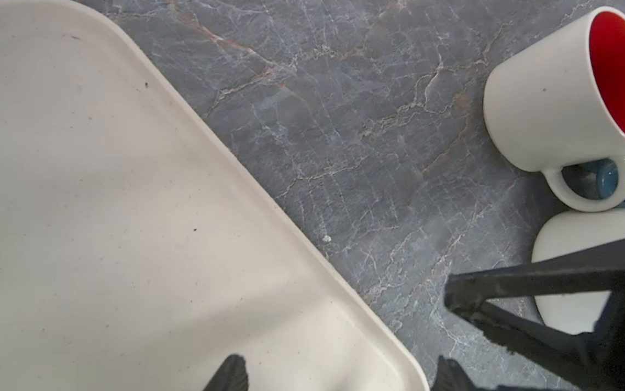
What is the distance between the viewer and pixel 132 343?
16.3 cm

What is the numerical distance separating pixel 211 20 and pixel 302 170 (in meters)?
0.089

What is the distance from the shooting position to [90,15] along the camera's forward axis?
0.522 ft

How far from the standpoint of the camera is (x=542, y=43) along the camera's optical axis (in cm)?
22.1

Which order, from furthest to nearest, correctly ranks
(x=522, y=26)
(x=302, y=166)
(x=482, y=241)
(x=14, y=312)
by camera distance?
1. (x=522, y=26)
2. (x=482, y=241)
3. (x=302, y=166)
4. (x=14, y=312)

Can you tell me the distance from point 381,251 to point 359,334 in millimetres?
44

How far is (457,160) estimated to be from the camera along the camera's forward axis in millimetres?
247

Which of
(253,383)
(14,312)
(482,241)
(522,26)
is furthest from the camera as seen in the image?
(522,26)

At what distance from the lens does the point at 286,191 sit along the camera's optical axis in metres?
0.198

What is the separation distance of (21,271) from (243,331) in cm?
8.8

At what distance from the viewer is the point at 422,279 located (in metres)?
0.223

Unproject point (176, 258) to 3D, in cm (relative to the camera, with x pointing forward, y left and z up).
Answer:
(17.2, 5.9, -2.5)

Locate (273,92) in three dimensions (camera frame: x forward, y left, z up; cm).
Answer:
(20.3, 2.1, 5.4)

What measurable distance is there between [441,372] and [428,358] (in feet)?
0.464

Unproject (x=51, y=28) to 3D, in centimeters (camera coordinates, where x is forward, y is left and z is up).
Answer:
(16.2, 11.0, 6.7)

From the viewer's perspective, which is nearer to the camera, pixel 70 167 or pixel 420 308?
pixel 70 167

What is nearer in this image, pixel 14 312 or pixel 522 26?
pixel 14 312

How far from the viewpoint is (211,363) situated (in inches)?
6.79

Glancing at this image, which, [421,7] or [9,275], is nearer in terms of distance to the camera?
[9,275]

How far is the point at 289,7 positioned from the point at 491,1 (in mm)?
184

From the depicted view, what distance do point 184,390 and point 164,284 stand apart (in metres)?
0.042

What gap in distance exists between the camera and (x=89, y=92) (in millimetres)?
167

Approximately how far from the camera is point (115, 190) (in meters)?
0.166
